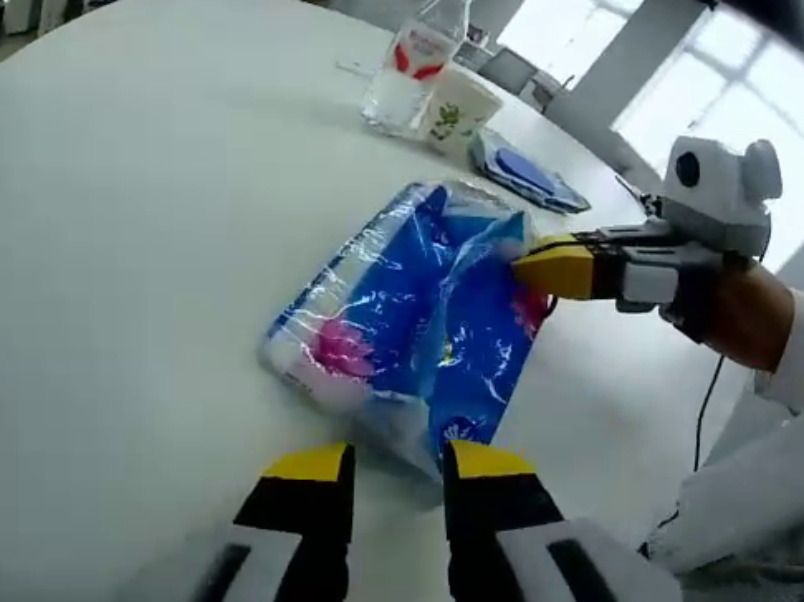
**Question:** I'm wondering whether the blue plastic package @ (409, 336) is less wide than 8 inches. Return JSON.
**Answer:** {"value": true}

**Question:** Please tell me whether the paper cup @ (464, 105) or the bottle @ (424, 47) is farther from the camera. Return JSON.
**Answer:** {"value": "paper cup"}

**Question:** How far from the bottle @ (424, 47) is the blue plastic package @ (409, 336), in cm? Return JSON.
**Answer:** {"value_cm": 24.9}

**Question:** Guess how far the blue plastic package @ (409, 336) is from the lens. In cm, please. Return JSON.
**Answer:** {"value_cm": 14.3}

